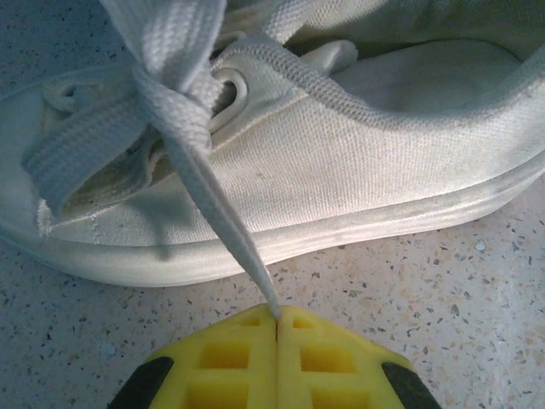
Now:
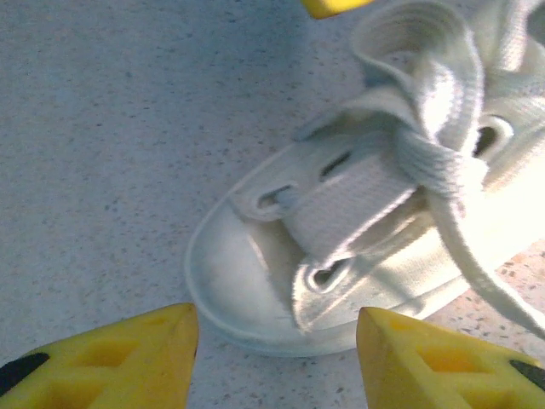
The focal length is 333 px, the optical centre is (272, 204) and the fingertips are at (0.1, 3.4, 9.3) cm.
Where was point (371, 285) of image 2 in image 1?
[120, 214]
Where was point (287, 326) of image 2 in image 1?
[28, 221]
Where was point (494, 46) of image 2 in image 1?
[272, 11]
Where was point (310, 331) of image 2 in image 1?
[47, 236]
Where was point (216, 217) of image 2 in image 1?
[21, 94]
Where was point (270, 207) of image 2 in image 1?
[68, 98]
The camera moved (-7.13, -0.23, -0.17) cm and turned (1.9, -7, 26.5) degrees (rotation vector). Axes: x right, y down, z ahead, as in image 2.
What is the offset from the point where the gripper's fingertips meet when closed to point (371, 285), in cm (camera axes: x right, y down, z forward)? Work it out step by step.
In image 1: (120, 214)
Lens distortion: small
Without the rotation = (120, 214) rotated by (-1.9, 7, -26.5) degrees = (187, 279)
Disparity in x = 187 − 371 = -184 px
Pixels from centre = 187 − 272 = -85 px
Depth = (focal length × move right − pixels from centre × move ahead) ÷ disparity = (333 × (-7.13) − (-85) × (-0.17)) ÷ (-184) = (-2374.29 − 14.45) ÷ (-184) = -2388.74 ÷ (-184) = 13.0 cm
Right of the camera = (x − centre x) × depth ÷ focal length = (371 − 272) × 13.0 ÷ 333 = 3.9 cm
Down from the camera = (y − centre y) × depth ÷ focal length = (285 − 204) × 13.0 ÷ 333 = 3.2 cm
From the fingertips = (right, down, depth) − fingertips = (3.9, 3.2, 13.0) − (0.1, 3.4, 9.3) = (3.8, -0.2, 3.7) cm
Would closing now pinch that exact spot? no
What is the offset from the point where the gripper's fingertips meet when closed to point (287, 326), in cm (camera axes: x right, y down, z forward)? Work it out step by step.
In image 1: (28, 221)
Lens distortion: small
Without the rotation = (28, 221) rotated by (-1.9, 7, -26.5) degrees = (115, 321)
Disparity in x = 115 − 287 = -172 px
Pixels from centre = 115 − 272 = -157 px
Depth = (focal length × move right − pixels from centre × move ahead) ÷ disparity = (333 × (-7.13) − (-157) × (-0.17)) ÷ (-172) = (-2374.29 − 26.69) ÷ (-172) = -2400.98 ÷ (-172) = 14.0 cm
Right of the camera = (x − centre x) × depth ÷ focal length = (287 − 272) × 14.0 ÷ 333 = 0.6 cm
Down from the camera = (y − centre y) × depth ÷ focal length = (326 − 204) × 14.0 ÷ 333 = 5.1 cm
From the fingertips = (right, down, depth) − fingertips = (0.6, 5.1, 14.0) − (0.1, 3.4, 9.3) = (0.5, 1.7, 4.7) cm
Would closing now pinch that exact spot? no
